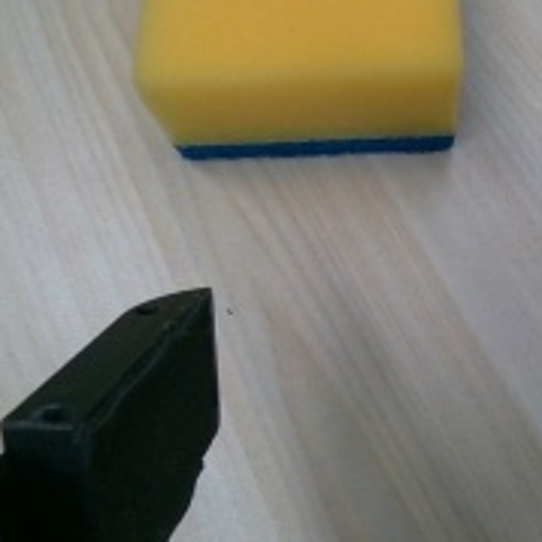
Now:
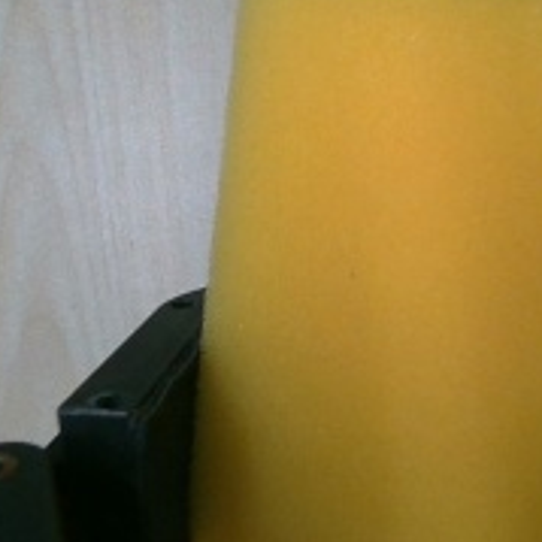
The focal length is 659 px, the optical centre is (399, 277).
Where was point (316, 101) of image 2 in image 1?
out of view
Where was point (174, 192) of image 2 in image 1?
out of view
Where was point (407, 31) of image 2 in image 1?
out of view
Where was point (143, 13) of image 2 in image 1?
out of view
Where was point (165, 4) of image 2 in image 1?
out of view
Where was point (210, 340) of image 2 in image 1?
on the gripper
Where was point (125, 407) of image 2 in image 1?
on the gripper
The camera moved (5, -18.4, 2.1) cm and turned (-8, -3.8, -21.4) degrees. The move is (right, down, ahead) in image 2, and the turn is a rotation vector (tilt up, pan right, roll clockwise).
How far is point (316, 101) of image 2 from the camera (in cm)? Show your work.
Match in image 1: out of view, so can't triangulate
Estimated depth ~ 7.4 cm
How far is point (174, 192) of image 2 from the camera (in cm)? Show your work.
Match in image 1: out of view, so can't triangulate
Estimated depth ~ 16.3 cm
